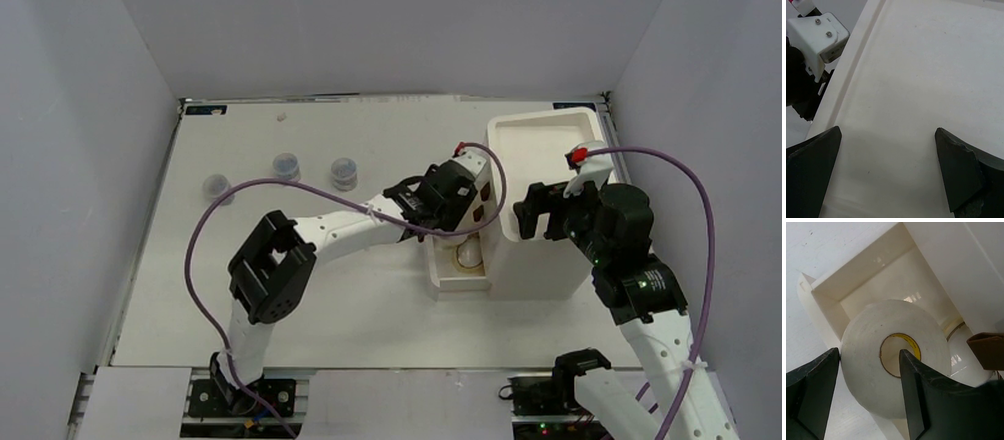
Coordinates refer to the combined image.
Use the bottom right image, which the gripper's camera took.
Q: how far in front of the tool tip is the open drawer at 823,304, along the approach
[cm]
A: 5.3 centimetres
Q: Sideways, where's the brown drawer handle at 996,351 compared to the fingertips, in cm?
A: Right: 7.0 centimetres
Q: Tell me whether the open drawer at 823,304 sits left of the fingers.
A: Yes
